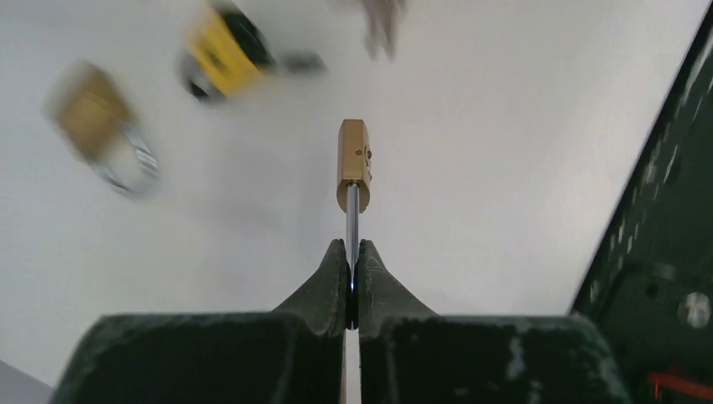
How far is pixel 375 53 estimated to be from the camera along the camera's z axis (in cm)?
22.8

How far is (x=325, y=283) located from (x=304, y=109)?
0.587 feet

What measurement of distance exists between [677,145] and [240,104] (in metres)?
0.270

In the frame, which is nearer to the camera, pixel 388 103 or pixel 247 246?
pixel 388 103

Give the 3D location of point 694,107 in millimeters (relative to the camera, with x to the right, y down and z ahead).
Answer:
(174, -50, 185)

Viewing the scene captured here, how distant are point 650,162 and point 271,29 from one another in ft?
0.802

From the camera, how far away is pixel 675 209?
198mm

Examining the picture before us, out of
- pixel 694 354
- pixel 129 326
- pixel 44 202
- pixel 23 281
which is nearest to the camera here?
pixel 129 326

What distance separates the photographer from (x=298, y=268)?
28.4cm

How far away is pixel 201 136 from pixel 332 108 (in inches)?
4.43

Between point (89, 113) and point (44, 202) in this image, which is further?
point (44, 202)

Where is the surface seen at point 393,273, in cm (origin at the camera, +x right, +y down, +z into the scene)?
(2.6, 5.0, 26.0)

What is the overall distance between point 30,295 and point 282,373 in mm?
520

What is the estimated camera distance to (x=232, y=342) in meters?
0.033

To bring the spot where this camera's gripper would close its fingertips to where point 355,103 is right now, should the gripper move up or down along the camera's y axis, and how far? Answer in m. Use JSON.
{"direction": "up", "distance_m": 0.084}

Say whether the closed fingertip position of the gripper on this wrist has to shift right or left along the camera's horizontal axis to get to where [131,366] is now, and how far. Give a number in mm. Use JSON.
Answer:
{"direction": "left", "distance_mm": 18}

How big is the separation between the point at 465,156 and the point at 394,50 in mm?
79

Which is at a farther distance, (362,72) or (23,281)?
(23,281)

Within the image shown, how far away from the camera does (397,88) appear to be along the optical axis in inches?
9.01

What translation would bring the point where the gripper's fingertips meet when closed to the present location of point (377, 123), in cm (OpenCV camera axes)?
(1.4, -7.0, 8.9)

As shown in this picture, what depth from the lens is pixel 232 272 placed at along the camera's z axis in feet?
0.998

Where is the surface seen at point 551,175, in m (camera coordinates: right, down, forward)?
(0.115, -0.017, 0.214)

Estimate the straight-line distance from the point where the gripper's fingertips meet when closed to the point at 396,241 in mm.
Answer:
108

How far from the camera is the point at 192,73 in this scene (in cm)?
27.1

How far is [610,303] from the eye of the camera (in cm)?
22.0

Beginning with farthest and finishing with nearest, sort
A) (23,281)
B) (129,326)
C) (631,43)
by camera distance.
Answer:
(23,281) > (631,43) > (129,326)

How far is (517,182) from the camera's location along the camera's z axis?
8.70 inches
